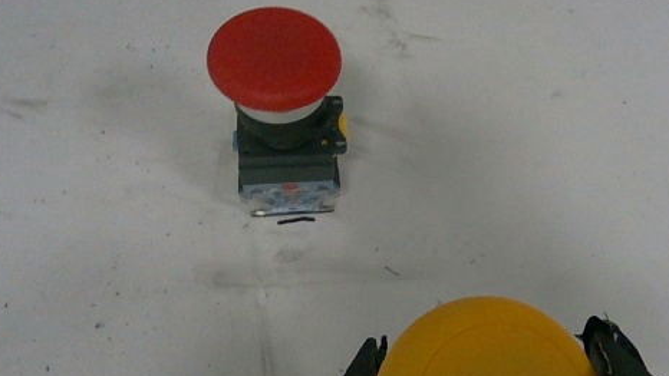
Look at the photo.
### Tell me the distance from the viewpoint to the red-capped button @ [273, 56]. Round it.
~17 centimeters.

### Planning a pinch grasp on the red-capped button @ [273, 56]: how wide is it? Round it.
~4 centimeters.

